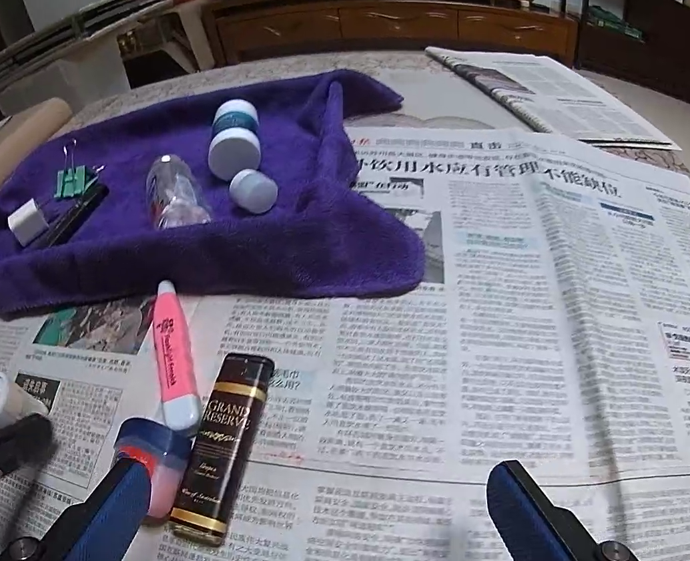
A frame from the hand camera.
[INFO] camera-to-spot at pixel (390, 76) distance: 16.4 in
[INFO] spatial distance the spot at pixel (458, 209) to the spot at pixel (36, 248): 11.7 in
[INFO] closer: the spot at pixel (568, 161) or the spot at pixel (641, 312): the spot at pixel (641, 312)
[INFO] measured depth of the spot at pixel (458, 209): 9.5 in
[INFO] viewer distance to the spot at pixel (36, 248): 9.6 in
[INFO] the spot at pixel (301, 387) depth from viewpoint: 6.6 in
[INFO] camera-to-spot at pixel (321, 426) distance: 6.1 in
[INFO] distance from the spot at pixel (641, 312) to the spot at pixel (321, 426): 7.0 in
